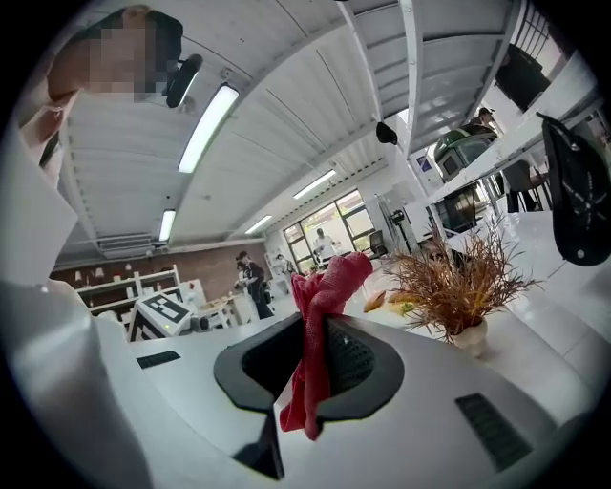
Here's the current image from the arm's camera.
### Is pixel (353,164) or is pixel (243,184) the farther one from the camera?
pixel (353,164)

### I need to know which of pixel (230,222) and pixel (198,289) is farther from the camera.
pixel (230,222)

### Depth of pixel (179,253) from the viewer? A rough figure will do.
11 feet

